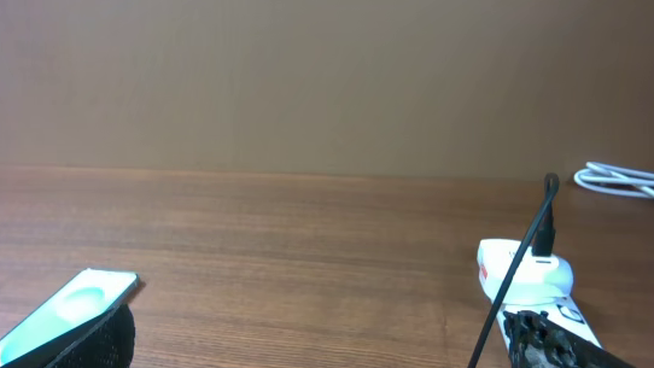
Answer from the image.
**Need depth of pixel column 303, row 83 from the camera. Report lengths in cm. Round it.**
around 60 cm

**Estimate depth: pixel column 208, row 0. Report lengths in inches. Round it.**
around 22 in

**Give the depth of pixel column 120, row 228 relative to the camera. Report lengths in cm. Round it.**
around 50 cm

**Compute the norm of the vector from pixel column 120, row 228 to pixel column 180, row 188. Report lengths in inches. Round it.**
around 5 in

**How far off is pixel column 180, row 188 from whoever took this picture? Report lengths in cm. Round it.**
around 61 cm

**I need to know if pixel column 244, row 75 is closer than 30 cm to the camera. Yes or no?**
no

